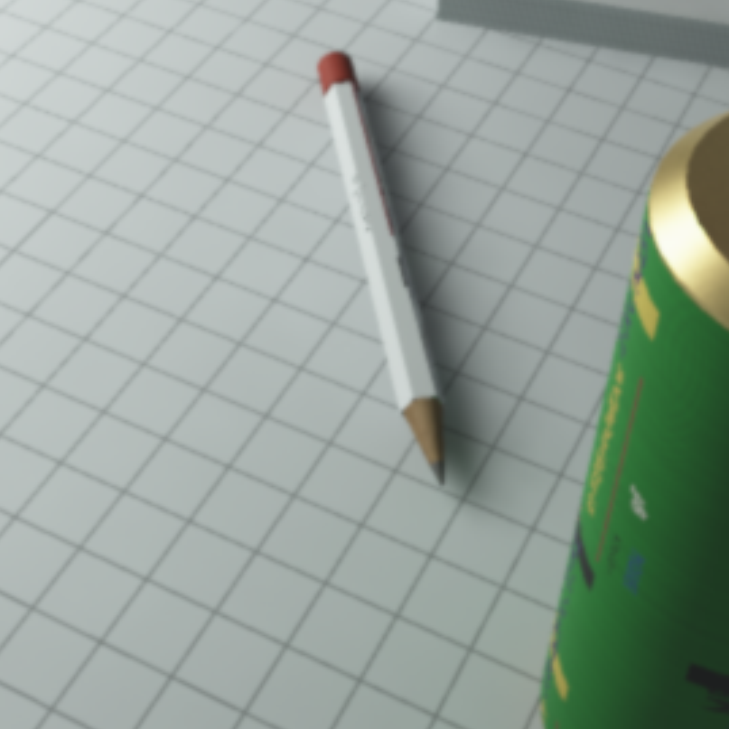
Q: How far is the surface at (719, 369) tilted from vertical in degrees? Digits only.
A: 0
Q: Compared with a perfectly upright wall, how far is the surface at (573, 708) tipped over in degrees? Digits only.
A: 0
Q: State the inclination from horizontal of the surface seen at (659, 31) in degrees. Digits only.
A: 90
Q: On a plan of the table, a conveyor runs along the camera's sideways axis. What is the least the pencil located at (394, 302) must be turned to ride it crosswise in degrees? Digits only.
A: 12
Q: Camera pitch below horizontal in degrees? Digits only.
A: 48
